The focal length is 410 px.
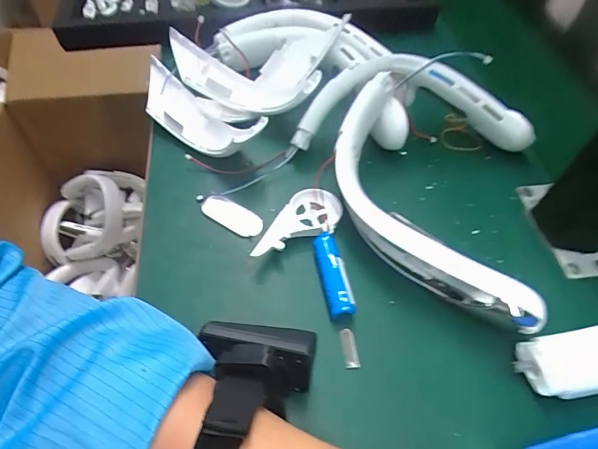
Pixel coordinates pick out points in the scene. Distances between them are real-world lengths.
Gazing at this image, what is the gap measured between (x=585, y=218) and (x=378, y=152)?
19.2 centimetres

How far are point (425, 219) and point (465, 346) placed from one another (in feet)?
0.414

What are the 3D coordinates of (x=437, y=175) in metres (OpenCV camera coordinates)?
(0.142, -0.051, 0.420)

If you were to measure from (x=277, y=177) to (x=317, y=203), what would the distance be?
5.7cm

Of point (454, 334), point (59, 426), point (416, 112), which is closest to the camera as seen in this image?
point (59, 426)

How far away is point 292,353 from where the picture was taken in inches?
9.24

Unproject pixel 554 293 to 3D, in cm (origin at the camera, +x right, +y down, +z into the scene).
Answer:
(21.1, 5.7, 33.7)

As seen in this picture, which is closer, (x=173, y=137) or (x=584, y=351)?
(x=584, y=351)

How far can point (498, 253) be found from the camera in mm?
358

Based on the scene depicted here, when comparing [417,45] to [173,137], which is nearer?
[173,137]

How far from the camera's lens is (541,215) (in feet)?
1.233

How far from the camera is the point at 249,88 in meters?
0.474

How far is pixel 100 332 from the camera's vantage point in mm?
232

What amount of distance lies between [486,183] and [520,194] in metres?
0.033

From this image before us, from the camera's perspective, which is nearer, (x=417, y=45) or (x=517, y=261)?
(x=517, y=261)

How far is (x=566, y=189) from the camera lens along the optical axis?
34.1 centimetres

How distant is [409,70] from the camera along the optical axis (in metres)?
0.382

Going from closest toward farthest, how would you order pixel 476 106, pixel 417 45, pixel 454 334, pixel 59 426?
pixel 59 426
pixel 454 334
pixel 476 106
pixel 417 45

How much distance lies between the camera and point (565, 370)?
28.0 cm

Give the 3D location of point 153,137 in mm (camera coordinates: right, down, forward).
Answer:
(-155, -92, 433)

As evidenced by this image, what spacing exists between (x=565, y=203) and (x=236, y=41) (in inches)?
14.22

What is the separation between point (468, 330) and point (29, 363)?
0.281 metres

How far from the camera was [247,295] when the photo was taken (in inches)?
12.95
